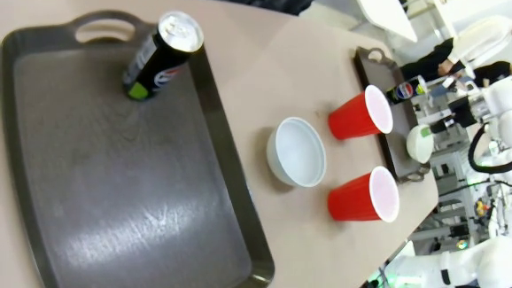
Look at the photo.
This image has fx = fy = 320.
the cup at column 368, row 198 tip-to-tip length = 13.0 cm.
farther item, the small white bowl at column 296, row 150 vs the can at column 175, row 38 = The small white bowl.
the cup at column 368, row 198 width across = 7.7 cm.
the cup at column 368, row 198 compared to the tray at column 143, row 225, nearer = The tray.
